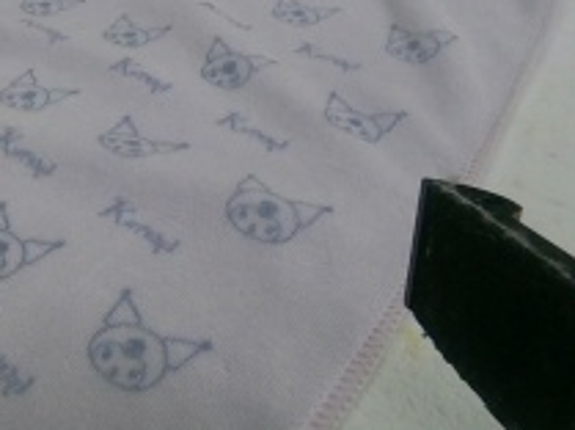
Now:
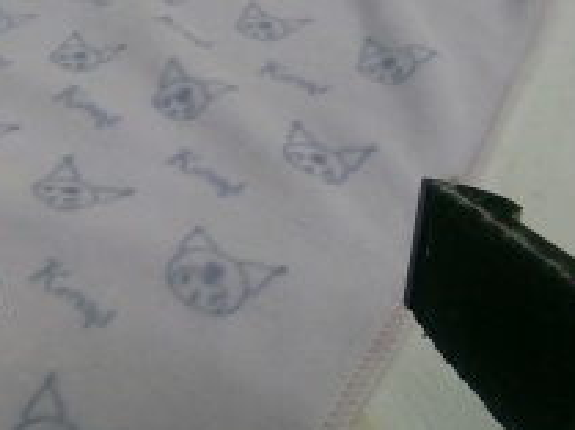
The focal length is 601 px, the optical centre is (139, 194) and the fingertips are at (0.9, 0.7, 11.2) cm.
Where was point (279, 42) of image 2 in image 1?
[312, 27]
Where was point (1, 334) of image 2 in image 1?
[77, 258]
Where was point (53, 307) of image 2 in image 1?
[123, 236]
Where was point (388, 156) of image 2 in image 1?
[417, 120]
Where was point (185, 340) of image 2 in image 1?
[245, 263]
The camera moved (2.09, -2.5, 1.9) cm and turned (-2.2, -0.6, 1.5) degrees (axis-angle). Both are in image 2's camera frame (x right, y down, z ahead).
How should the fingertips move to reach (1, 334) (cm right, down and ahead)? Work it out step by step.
Match in image 1: (77, 258)
Lens distortion: small
Corrected for the turn = (77, 258) rotated by (2.2, 0.6, -1.5) degrees = (85, 236)
Parallax in y = 236 − 334 = -98 px
Pixels from centre = 236 − 194 = 42 px
Depth = (focal length × move down − pixels from centre × move ahead) / parallax = (601 × (-2.5) − 42 × 1.9) / (-98) = (-1502.5 − 79.8) / (-98) = -1582.3 / (-98) = 16.1 cm
Right of the camera = (x − centre x) × depth / focal length = (1 − 139) × 16.1 / 601 = -3.7 cm
Down from the camera = (y − centre y) × depth / focal length = (334 − 194) × 16.1 / 601 = 3.8 cm
Offset = (right, down, depth) − fingertips = (-3.7, 3.8, 16.1) − (0.9, 0.7, 11.2) = (-4.6, 3.1, 4.9) cm
Would closing now pinch that exact spot? no
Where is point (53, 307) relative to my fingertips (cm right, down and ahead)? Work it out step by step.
Match in image 1: (123, 236)
Lens distortion: small
Corrected for the turn = (123, 236) rotated by (2.2, 0.6, -1.5) degrees = (130, 213)
Parallax in y = 213 − 307 = -94 px
Pixels from centre = 213 − 194 = 19 px
Depth = (focal length × move down − pixels from centre × move ahead) / parallax = (601 × (-2.5) − 19 × 1.9) / (-94) = (-1502.5 − 36.1) / (-94) = -1538.6 / (-94) = 16.4 cm
Right of the camera = (x − centre x) × depth / focal length = (53 − 139) × 16.4 / 601 = -2.3 cm
Down from the camera = (y − centre y) × depth / focal length = (307 − 194) × 16.4 / 601 = 3.1 cm
Offset = (right, down, depth) − fingertips = (-2.3, 3.1, 16.4) − (0.9, 0.7, 11.2) = (-3.2, 2.4, 5.2) cm
Would closing now pinch that exact spot? no
